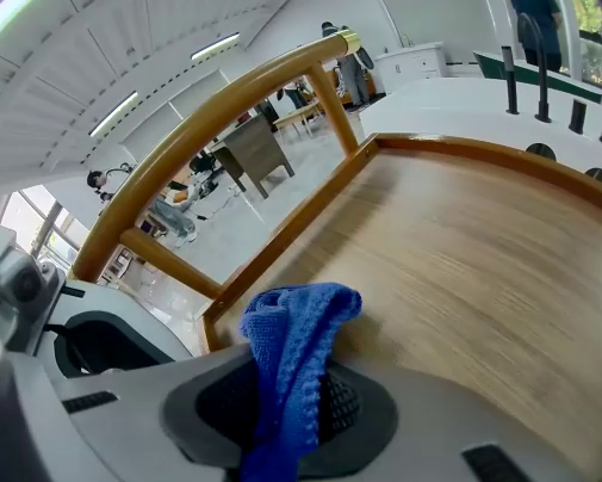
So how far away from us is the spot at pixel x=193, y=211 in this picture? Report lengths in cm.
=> 328.6 cm.
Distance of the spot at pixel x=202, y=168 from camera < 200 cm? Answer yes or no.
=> No.
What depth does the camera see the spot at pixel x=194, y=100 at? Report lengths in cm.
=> 370.4 cm.
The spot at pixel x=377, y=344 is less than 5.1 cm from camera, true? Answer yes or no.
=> No.
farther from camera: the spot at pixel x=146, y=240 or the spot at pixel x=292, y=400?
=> The spot at pixel x=146, y=240.
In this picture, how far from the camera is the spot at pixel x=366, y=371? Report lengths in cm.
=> 6.4 cm.
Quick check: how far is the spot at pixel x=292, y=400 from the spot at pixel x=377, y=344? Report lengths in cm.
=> 5.5 cm.
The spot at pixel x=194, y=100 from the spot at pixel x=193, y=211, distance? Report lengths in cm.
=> 323.1 cm.
